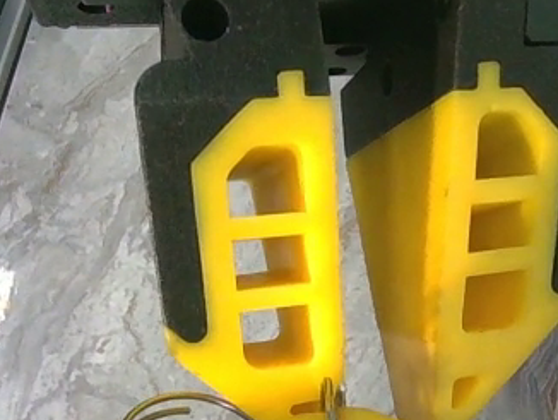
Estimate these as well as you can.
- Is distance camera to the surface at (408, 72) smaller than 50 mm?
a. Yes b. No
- b
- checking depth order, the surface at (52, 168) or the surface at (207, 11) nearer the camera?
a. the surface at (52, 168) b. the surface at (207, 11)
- b
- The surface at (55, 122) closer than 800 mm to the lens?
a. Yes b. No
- a
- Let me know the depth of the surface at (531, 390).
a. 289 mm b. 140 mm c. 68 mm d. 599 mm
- a
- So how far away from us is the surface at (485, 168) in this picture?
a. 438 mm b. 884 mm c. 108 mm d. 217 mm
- c
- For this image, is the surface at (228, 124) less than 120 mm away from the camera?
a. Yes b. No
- a
